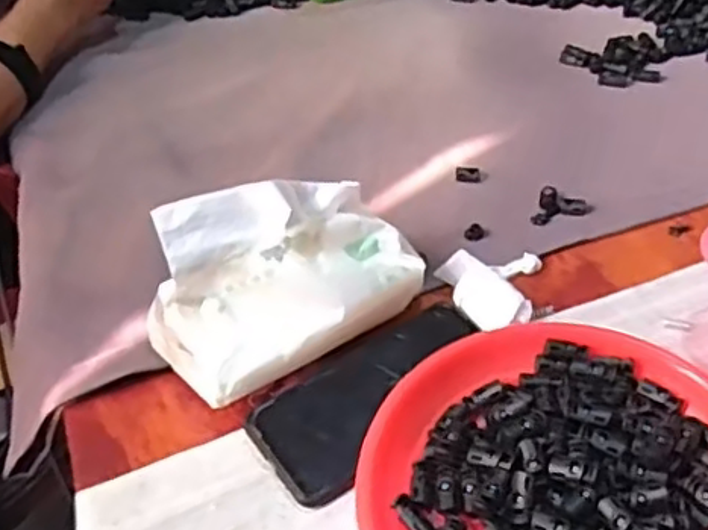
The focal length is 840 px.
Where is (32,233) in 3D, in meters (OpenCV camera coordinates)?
(-0.249, -0.024, 0.680)

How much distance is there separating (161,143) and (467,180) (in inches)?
10.55

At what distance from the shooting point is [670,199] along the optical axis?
25.67 inches

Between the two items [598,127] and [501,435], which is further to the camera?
[598,127]

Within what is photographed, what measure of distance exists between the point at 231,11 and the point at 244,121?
0.783ft

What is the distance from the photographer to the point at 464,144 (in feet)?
2.403

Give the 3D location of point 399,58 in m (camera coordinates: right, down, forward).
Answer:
(0.046, -0.208, 0.843)

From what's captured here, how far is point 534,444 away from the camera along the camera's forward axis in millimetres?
468

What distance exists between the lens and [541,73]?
803 mm

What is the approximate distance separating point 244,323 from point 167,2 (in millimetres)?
556

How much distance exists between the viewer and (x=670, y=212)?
64.0 centimetres

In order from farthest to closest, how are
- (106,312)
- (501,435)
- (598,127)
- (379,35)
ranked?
(379,35)
(598,127)
(106,312)
(501,435)

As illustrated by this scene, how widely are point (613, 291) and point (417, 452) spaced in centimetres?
20.3

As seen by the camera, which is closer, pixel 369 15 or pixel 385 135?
pixel 385 135

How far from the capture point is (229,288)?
52.3 centimetres

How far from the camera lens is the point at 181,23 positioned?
37.06 inches

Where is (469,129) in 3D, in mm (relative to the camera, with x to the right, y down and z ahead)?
(104, -122, 749)

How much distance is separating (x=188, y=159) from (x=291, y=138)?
91mm

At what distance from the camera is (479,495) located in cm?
45.3

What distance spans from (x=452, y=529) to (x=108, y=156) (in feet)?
1.454

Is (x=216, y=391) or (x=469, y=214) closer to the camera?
(x=216, y=391)

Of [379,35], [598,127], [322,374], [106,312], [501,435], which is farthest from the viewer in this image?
[379,35]

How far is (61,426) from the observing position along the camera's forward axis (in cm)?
54.4
